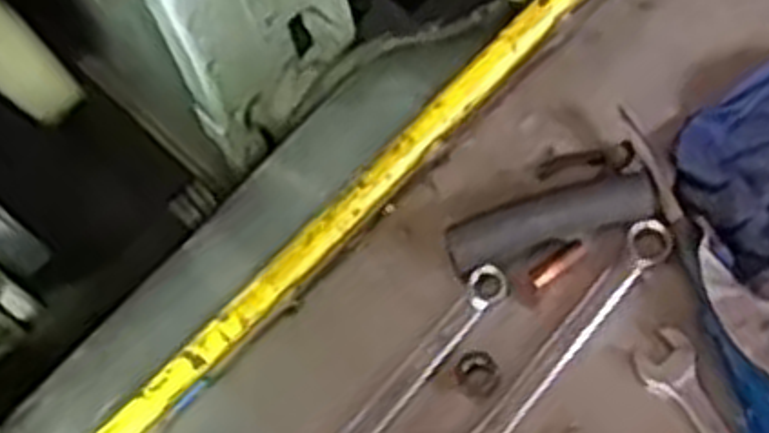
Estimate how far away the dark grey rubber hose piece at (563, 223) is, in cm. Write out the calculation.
Endpoints: (447, 254), (652, 187)
Physical size ≈ 9.5 cm
Apparent size = √((652 − 447)² + (254 − 187)²) = 216 px
Focal length ≈ 1320 px
Depth = focal length × physical size ÷ apparent size = 1320 × 9.5 ÷ 216 = 58.1 cm
